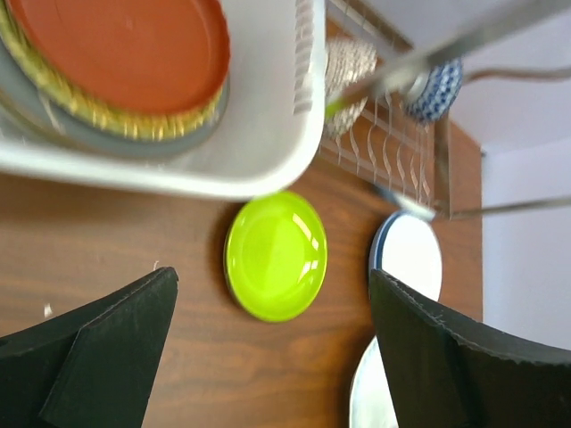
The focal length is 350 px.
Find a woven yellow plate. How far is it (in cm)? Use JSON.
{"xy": [152, 128], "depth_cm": 27.9}
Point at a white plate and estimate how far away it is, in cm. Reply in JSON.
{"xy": [405, 249], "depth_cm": 57.7}
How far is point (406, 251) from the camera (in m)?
0.58
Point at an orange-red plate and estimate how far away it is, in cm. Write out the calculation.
Pixel: (147, 57)
Edges: (44, 57), (228, 57)
Span in the image = 228 − 44 = 184 px
True span ≈ 15.4 cm
Distance = focal length × true span / span in the image = 350 × 15.4 / 184 = 29.3 cm
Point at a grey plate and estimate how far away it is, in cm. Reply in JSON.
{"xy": [20, 94], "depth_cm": 23.6}
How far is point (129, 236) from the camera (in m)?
0.32
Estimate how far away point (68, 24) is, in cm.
25.3
